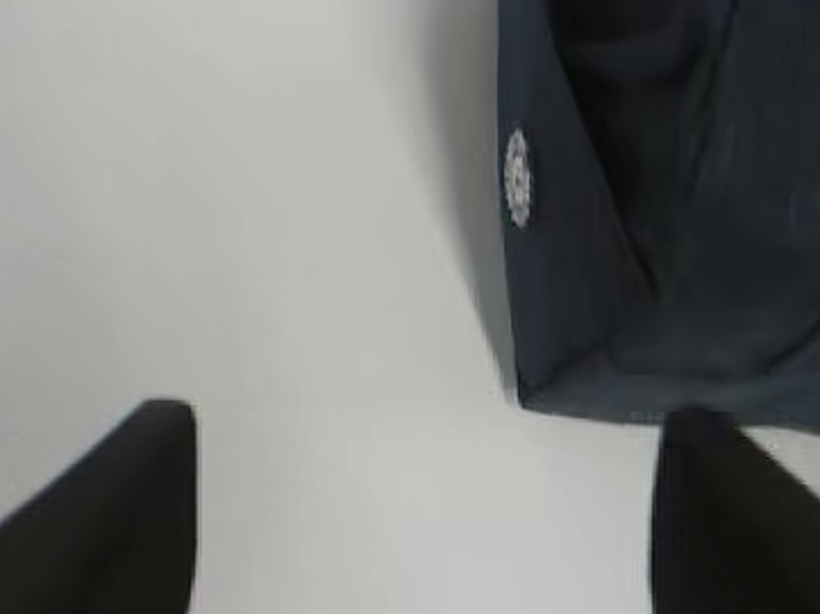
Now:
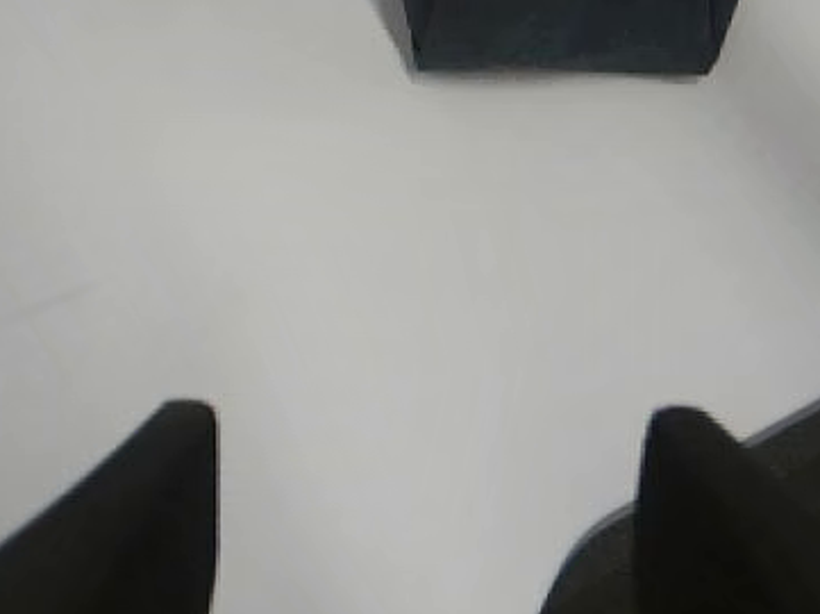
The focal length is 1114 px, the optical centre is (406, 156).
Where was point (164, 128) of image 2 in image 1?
[239, 461]
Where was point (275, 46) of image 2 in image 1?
[364, 355]
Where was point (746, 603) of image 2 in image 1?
on the gripper
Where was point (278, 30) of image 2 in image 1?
[367, 332]
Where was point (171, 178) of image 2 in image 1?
[246, 532]
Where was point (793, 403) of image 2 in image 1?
out of view
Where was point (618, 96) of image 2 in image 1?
hidden
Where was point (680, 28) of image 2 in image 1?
out of view
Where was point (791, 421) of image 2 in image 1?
out of view
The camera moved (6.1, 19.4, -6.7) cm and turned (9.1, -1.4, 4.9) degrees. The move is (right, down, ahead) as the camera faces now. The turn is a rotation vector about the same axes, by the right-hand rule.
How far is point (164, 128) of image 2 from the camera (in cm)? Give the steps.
Same point in image 1: (239, 461)
Lens distortion: small
With the camera's turn undone = (239, 461) rotated by (-9.1, 1.4, -4.9) degrees = (294, 673)
Shift in y = 673 - 128 = 545 px
Pixels from centre = 673 - 156 = 517 px
Depth = (focal length · move down - pixels from centre · move ahead) / shift = (1114 · 19.4 - 517 · (-6.7)) / 545 = (21611.6 - (-3463.9)) / 545 = 25075.5 / 545 = 46.0 cm
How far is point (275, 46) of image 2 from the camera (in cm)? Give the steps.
Same point in image 1: (364, 355)
Lens distortion: small
With the camera's turn undone = (364, 355) rotated by (-9.1, 1.4, -4.9) degrees = (416, 546)
Shift in y = 546 - 46 = 500 px
Pixels from centre = 546 - 156 = 390 px
Depth = (focal length · move down - pixels from centre · move ahead) / shift = (1114 · 19.4 - 390 · (-6.7)) / 500 = (21611.6 - (-2613)) / 500 = 24224.6 / 500 = 48.4 cm
